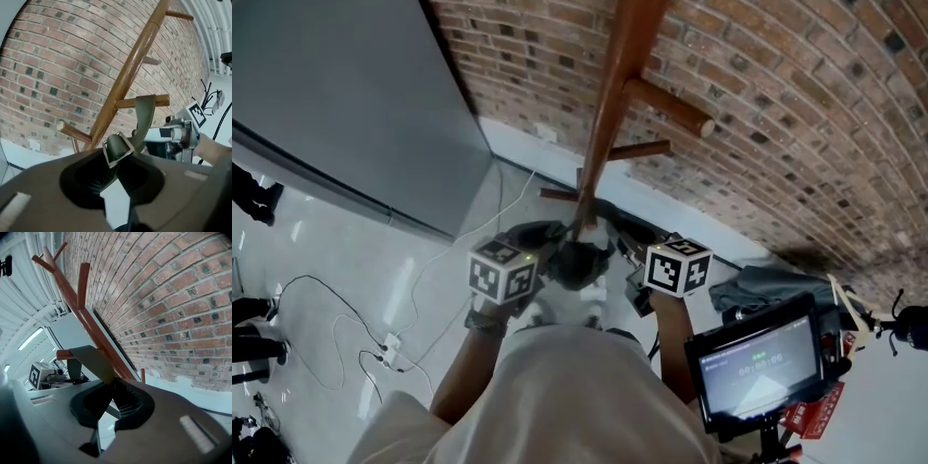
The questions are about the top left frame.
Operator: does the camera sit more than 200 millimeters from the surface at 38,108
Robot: Yes.
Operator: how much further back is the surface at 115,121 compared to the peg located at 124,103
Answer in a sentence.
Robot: The surface at 115,121 sits deeper in the scene than the peg located at 124,103, by 473 millimeters.
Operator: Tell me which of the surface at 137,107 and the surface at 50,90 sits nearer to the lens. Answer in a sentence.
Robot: In the comparison between the surface at 137,107 and the surface at 50,90, the closer to the camera is the surface at 137,107.
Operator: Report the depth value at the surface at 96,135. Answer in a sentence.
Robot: The depth of the surface at 96,135 is 169 millimeters.
